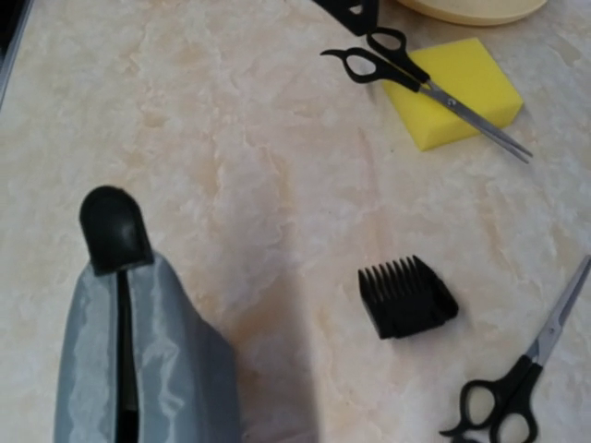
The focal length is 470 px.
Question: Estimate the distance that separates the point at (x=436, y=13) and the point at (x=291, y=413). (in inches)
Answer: ~13.2 in

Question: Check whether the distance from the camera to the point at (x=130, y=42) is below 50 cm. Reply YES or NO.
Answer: YES

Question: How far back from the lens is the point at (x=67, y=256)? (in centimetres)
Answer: ~30.5 cm

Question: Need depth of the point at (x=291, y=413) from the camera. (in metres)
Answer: ~0.264 m

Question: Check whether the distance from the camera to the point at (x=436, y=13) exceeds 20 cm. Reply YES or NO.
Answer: YES

